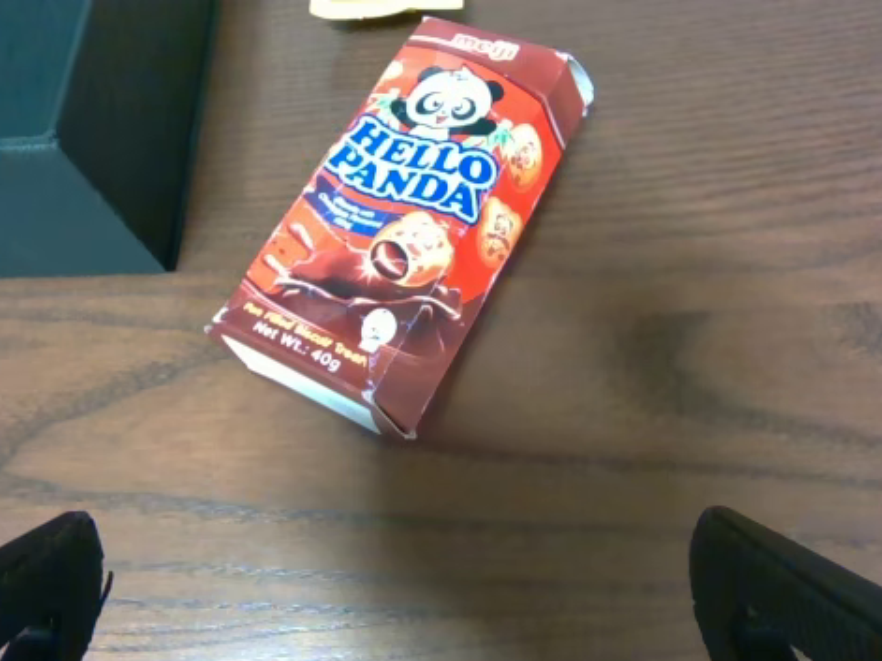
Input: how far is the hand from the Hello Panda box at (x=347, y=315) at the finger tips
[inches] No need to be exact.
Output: 4 inches
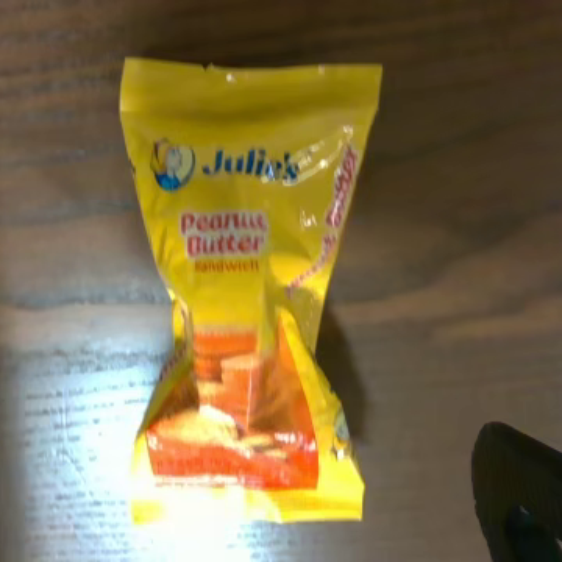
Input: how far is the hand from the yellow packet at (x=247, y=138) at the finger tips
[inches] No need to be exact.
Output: 3 inches
